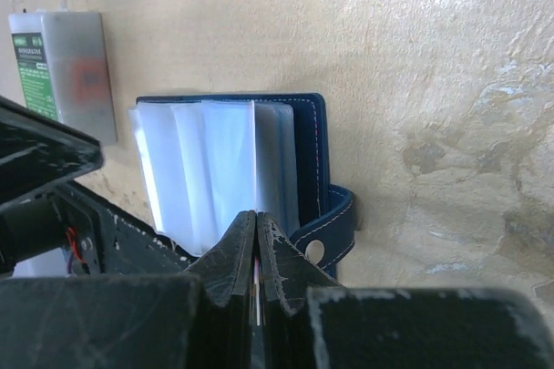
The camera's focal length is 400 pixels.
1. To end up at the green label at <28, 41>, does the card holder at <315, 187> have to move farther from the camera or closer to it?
farther
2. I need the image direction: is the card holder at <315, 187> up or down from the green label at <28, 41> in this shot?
down
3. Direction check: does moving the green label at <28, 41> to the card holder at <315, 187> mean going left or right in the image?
right
